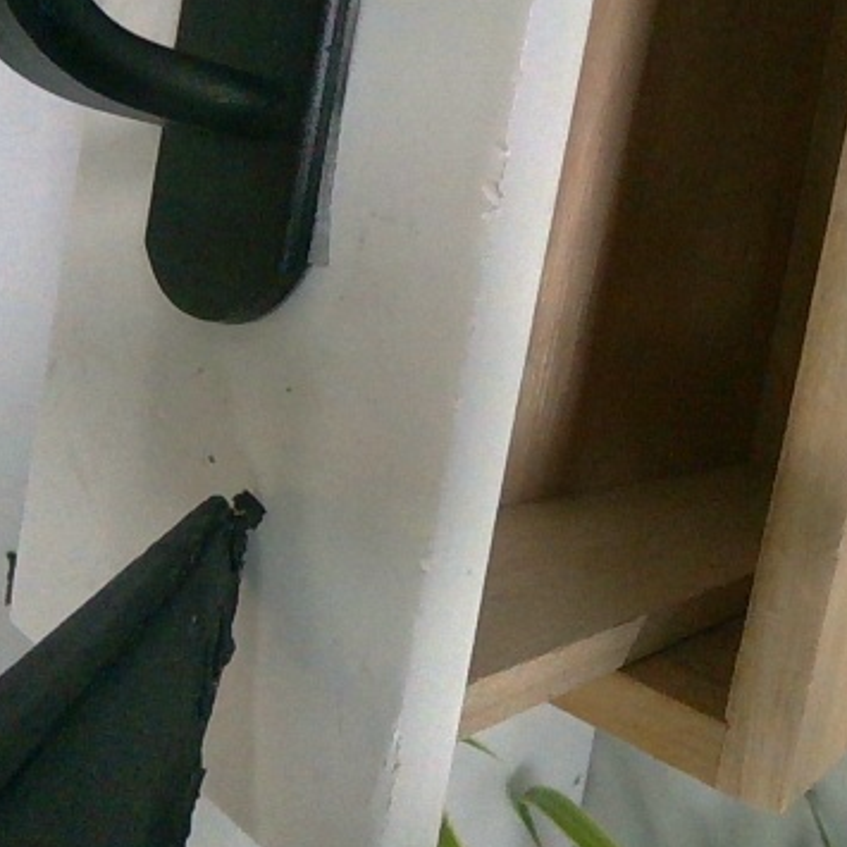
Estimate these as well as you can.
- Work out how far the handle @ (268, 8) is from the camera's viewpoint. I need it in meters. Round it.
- 0.10 metres
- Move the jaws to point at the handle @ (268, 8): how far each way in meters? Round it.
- left by 0.03 metres, up by 0.05 metres
